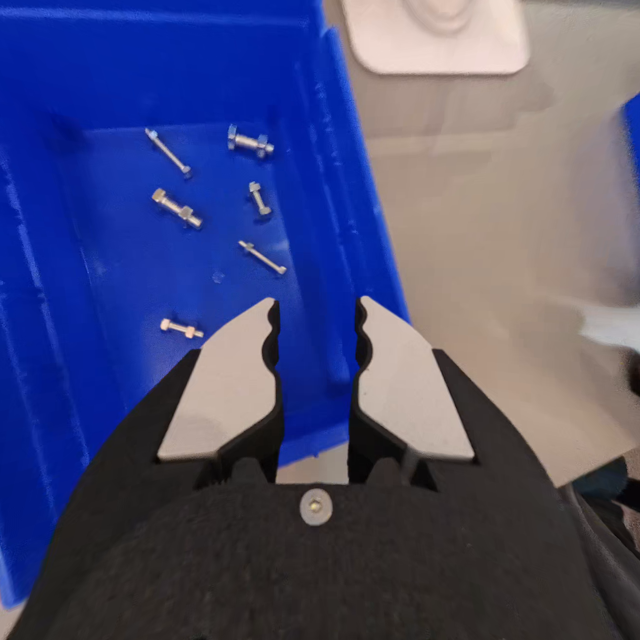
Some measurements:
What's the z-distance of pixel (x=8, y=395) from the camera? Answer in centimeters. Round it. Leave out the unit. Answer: 13
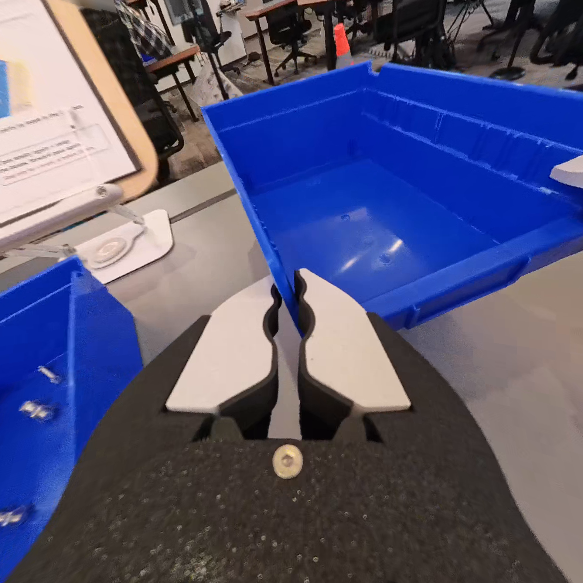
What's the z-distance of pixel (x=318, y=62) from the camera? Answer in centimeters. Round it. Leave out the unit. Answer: 372
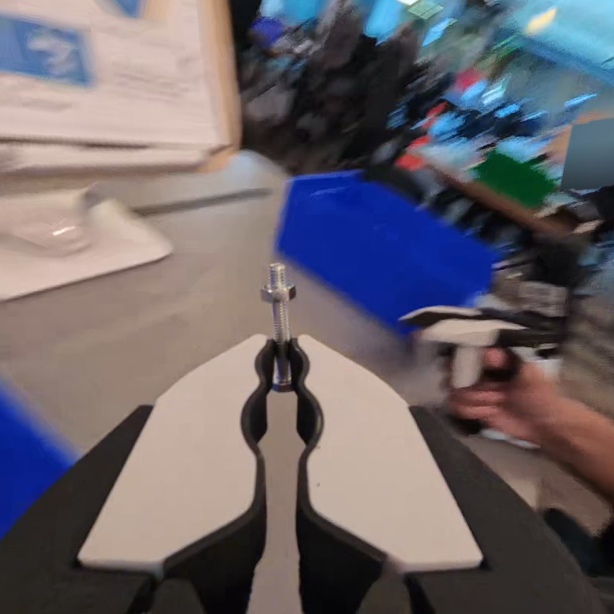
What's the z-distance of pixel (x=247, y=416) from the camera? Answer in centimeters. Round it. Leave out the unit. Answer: 9
